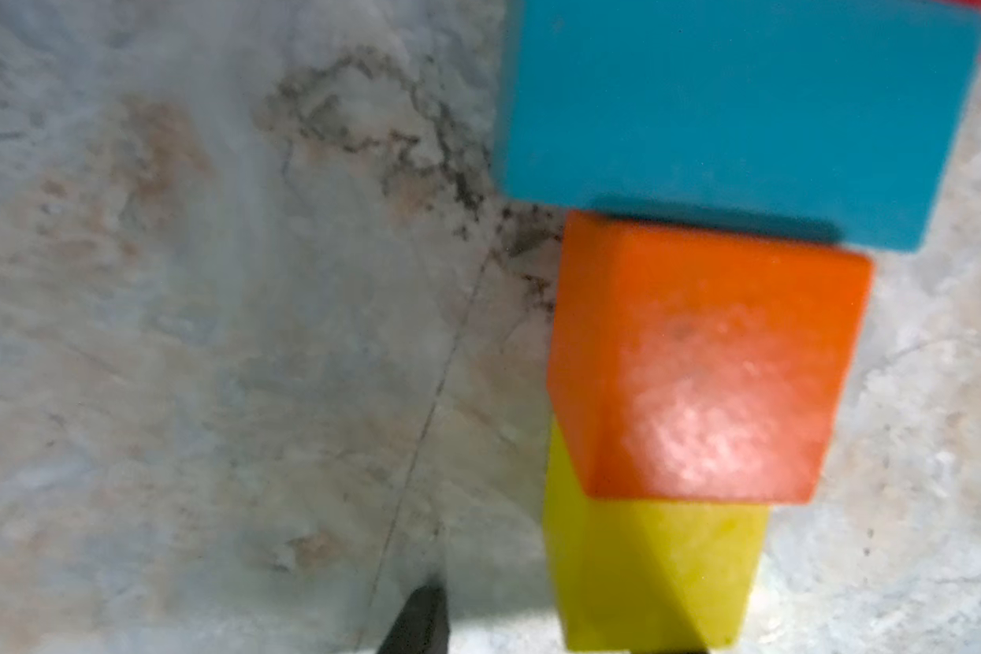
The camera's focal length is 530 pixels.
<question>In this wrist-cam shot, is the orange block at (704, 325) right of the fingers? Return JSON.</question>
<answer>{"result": true}</answer>
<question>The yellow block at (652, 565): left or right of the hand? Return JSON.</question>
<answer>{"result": "right"}</answer>
